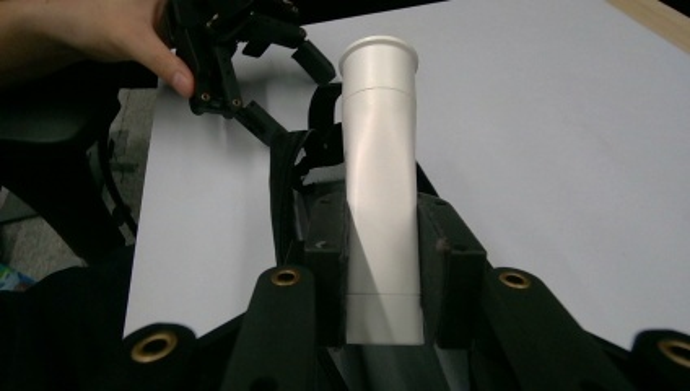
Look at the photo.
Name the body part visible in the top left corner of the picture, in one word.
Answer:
Hand
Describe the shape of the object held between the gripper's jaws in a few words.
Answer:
Long cylinder with a flared rim
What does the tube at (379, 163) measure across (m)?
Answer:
0.019 m.
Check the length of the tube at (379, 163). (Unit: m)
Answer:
0.091 m.
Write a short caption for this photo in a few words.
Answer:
Black gripper holding a white tube
